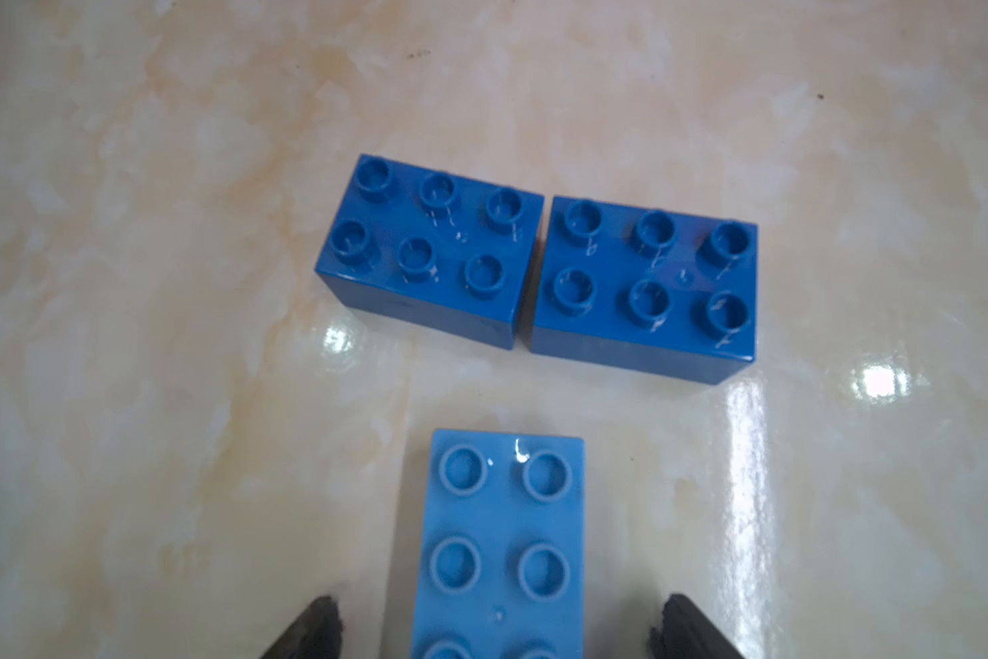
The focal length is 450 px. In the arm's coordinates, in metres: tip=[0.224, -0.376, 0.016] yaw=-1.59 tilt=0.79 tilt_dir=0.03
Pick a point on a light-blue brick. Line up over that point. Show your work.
Light-blue brick: pixel (499, 596)
Going straight down, the gripper lands at: (504, 616)
Gap right in the image ≈ 0.000 m
Gap up in the image ≈ 0.006 m
Image right, in the arm's axes = (cos(yaw), sin(yaw)) = (cos(-1.59), sin(-1.59)) = (-0.019, -1.000)
Image up, in the arm's axes = (-sin(yaw), cos(yaw)) = (1.000, -0.019)
Move = gap right × image right + gap up × image up = 0.000 × (-0.019, -1.000) + 0.006 × (1.000, -0.019) = (0.006, 0.000) m
Target = tip + move = (0.224, -0.376) + (0.006, 0.000) = (0.230, -0.376) m
Length of the move = √(0.006² + 0.000²) = 0.006 m
Lined up before the move (within 0.02 m)? 0.006 < 0.02, so yes
